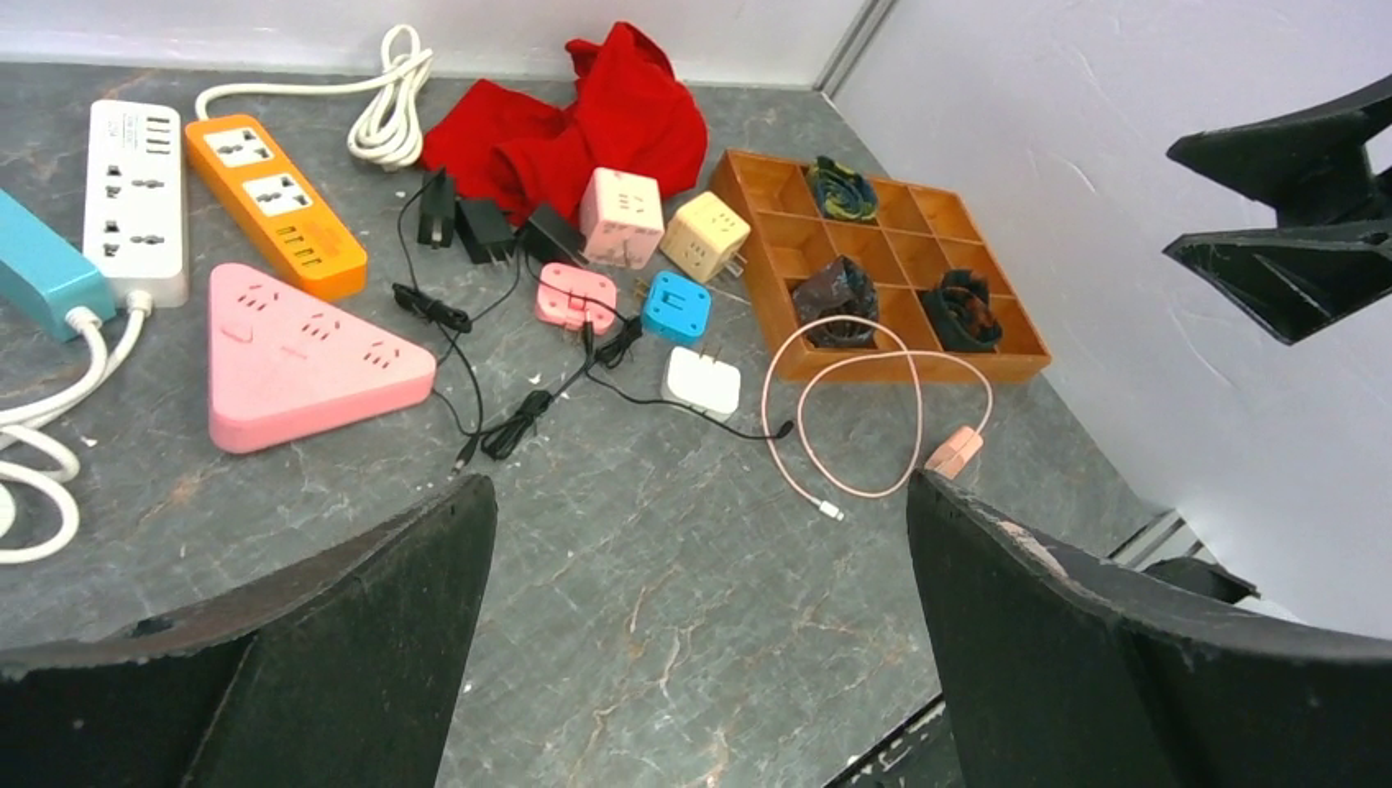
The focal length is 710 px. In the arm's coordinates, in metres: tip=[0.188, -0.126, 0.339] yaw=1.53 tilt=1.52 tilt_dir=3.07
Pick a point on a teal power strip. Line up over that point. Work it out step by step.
Teal power strip: pixel (50, 278)
Going straight down, the gripper lands at: (468, 751)
Gap right in the picture ≈ -0.274 m
Gap up in the picture ≈ 0.214 m
Picture right, in the arm's axes = (cos(yaw), sin(yaw)) = (cos(1.53), sin(1.53)) = (0.041, 0.999)
Picture up, in the arm's axes = (-sin(yaw), cos(yaw)) = (-0.999, 0.041)
Move = gap right × picture right + gap up × picture up = -0.274 × (0.041, 0.999) + 0.214 × (-0.999, 0.041) = (-0.225, -0.265) m
New position = tip + move = (0.188, -0.126) + (-0.225, -0.265) = (-0.037, -0.391) m
Length of the move = √((-0.225)² + (-0.265)²) = 0.348 m
Lined up to begin with (within 0.02 m)? 0.348 ≥ 0.02, so no
